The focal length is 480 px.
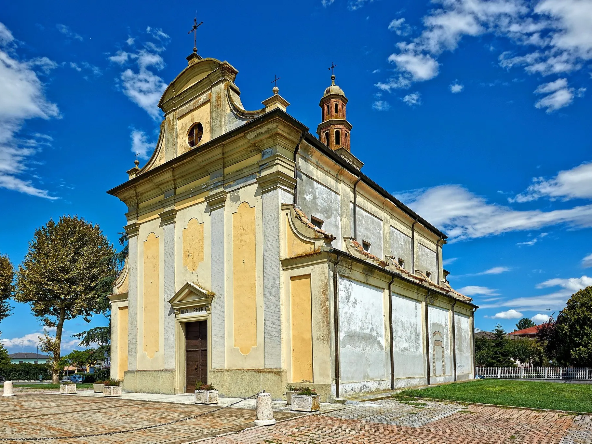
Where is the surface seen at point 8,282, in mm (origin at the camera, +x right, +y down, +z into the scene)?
(-22850, 4805, 37629)

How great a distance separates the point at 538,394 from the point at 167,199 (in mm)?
16006

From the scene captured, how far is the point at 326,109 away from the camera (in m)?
32.2

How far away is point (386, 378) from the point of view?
1746cm

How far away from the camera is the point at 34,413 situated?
13164mm

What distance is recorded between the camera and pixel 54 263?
3295cm

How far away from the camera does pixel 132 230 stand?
862 inches

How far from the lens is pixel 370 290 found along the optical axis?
16937 millimetres

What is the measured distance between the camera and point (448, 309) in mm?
26093

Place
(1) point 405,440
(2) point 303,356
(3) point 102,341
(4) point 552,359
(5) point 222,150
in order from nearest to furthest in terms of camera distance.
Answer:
1. (1) point 405,440
2. (2) point 303,356
3. (5) point 222,150
4. (3) point 102,341
5. (4) point 552,359

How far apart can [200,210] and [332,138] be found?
1522 cm

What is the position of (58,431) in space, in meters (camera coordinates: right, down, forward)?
(-5.05, 4.46, 10.09)

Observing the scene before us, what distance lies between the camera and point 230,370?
52.4ft

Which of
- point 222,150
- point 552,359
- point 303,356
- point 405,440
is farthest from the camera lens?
point 552,359

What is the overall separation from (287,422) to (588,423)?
6.75 meters

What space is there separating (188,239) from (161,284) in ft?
7.99

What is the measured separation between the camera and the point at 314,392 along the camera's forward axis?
12596mm

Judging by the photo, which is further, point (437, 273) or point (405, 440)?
point (437, 273)

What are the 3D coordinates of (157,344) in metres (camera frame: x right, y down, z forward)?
(-5.69, 5.04, 19.57)

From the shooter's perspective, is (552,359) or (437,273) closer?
(437,273)

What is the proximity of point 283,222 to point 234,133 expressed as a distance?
3.79 m

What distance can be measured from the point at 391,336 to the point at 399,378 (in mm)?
1845

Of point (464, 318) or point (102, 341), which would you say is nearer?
point (464, 318)
